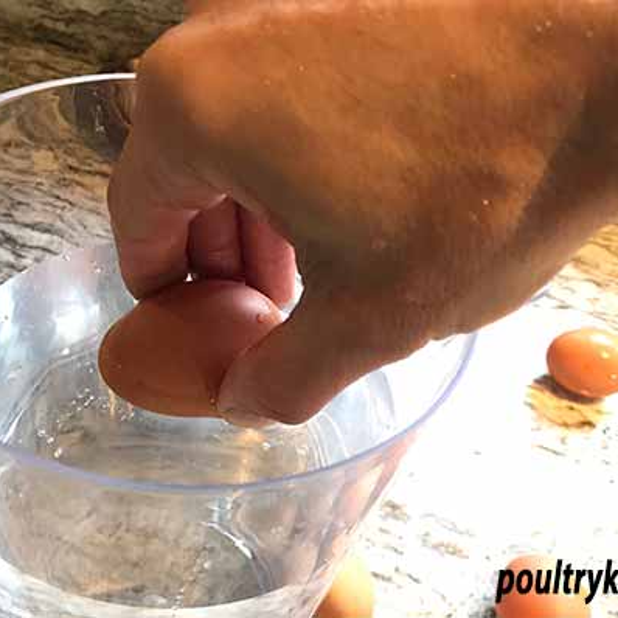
Which is closest to the camera between the brown egg @ (184,345) and pixel (600,126)?
=> pixel (600,126)
For this image, determine the depth of the jug rim @ (41,460). (Unit: cm) Leave out the unit.
=> 44.5
Estimate how far from the lens pixel (300,374) is. (Unit: cm) Leave out the unit.
=> 44.6
Estimate the distance that separates the brown egg @ (184,345) and the jug rim @ (41,460). (Unit: cm) Leave out the unit.
=> 9.0
Give the depth of pixel (404,39) relative to the camera. (Unit: cm) Leave out the unit.
=> 40.9
What distance separates pixel (348,308) from the camera, in cm? Leave out the unit.
=> 42.6
Measure pixel (600,126) to pixel (348,308), straight line. (Unit: cm) Leave out the unit.
=> 7.3
